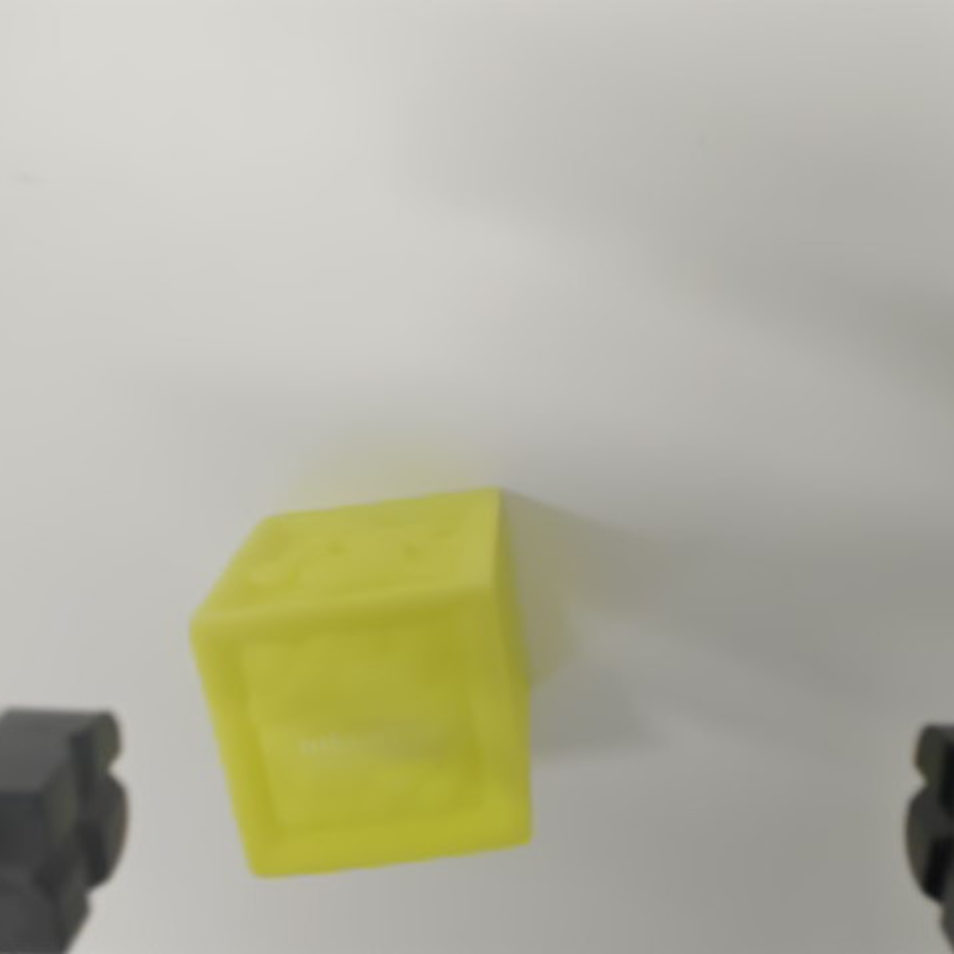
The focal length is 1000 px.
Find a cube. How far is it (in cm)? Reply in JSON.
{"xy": [358, 646], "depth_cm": 18.1}
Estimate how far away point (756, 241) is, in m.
0.21
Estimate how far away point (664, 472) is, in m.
0.22
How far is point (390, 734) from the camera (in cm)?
18.5
